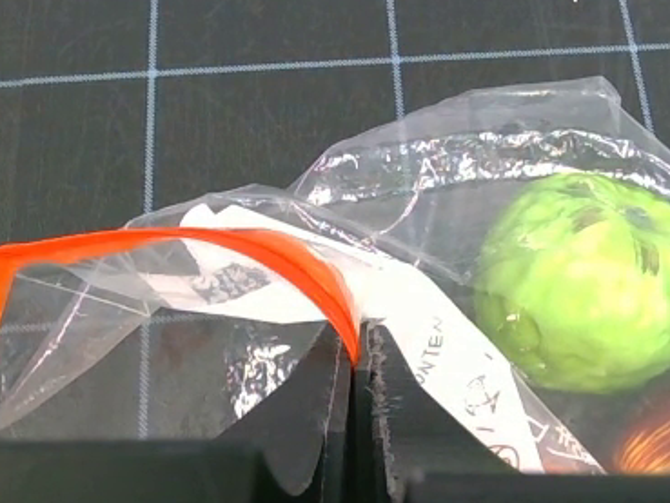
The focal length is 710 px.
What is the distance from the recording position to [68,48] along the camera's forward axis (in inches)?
12.31

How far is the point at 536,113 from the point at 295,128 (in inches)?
3.95

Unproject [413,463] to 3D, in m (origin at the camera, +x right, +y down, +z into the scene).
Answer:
(0.009, 0.024, 0.079)

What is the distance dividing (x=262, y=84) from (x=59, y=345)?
0.437 ft

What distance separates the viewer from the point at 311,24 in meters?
0.313

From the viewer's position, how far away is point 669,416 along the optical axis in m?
0.258

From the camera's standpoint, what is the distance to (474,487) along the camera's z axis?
1.30 inches

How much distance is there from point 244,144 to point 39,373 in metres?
0.118

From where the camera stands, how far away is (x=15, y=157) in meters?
0.297

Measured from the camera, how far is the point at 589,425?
256 millimetres

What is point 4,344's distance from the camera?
0.271 m

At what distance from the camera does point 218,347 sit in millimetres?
269

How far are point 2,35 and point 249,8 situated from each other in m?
0.108

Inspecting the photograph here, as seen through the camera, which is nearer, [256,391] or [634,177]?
[256,391]

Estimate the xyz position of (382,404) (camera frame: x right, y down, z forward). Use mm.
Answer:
(7, 21, 99)

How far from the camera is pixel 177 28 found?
314 millimetres

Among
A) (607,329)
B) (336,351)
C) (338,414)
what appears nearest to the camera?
(338,414)

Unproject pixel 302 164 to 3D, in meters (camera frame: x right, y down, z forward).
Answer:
(-0.013, -0.035, 0.292)

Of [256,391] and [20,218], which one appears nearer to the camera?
[256,391]

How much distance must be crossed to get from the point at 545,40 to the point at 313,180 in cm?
12.1

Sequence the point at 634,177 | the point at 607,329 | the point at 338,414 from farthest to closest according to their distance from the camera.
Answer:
the point at 634,177 > the point at 607,329 > the point at 338,414

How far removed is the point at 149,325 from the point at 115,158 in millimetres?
72

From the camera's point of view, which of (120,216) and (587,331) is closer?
(587,331)
